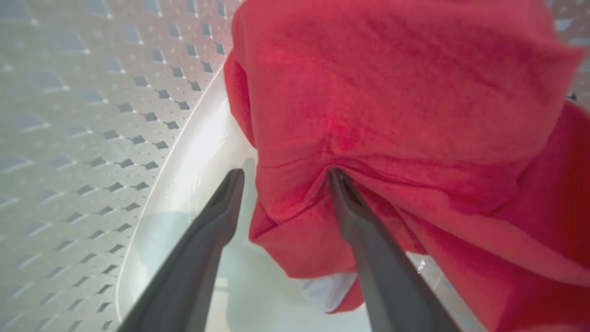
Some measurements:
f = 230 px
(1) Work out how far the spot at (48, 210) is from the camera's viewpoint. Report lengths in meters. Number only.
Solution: 0.087
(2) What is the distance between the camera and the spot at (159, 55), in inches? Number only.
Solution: 4.0
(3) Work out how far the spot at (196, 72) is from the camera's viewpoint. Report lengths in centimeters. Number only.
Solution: 12.7
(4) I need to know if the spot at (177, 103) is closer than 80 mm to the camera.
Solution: nope
